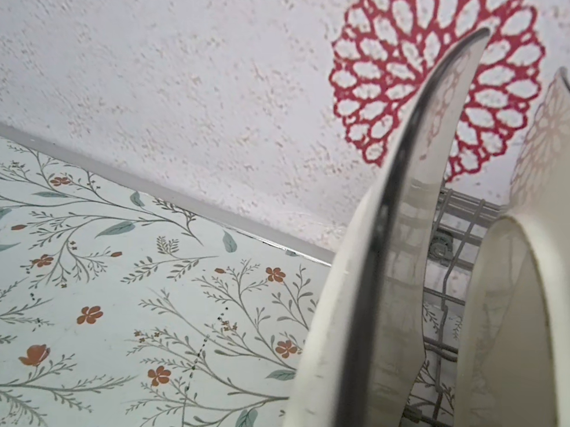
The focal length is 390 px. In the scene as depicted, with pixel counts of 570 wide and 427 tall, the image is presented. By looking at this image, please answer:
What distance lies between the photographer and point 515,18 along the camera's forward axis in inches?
10.80

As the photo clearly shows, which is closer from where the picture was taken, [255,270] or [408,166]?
[408,166]

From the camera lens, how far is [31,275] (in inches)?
12.73

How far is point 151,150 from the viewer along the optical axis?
1.533 ft

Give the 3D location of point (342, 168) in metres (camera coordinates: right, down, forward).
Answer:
(0.059, -0.041, 0.387)

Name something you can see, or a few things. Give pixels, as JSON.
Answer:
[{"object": "outermost cream plate", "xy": [321, 398]}]

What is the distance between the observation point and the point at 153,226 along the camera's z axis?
15.22 inches

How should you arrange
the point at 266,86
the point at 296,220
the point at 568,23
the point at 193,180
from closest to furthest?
the point at 568,23, the point at 266,86, the point at 296,220, the point at 193,180

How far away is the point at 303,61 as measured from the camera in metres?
0.354

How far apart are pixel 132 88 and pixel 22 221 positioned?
0.162 meters

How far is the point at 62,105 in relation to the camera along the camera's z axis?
0.483 m

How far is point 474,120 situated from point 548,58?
6.5cm

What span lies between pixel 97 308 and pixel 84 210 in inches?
4.70

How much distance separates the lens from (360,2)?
0.313 metres

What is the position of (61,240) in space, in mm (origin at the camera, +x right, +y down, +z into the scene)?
(-188, 23, 357)

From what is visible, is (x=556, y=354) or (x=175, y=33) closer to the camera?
(x=556, y=354)

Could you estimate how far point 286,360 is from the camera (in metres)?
0.288

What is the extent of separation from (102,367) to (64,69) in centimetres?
32.4
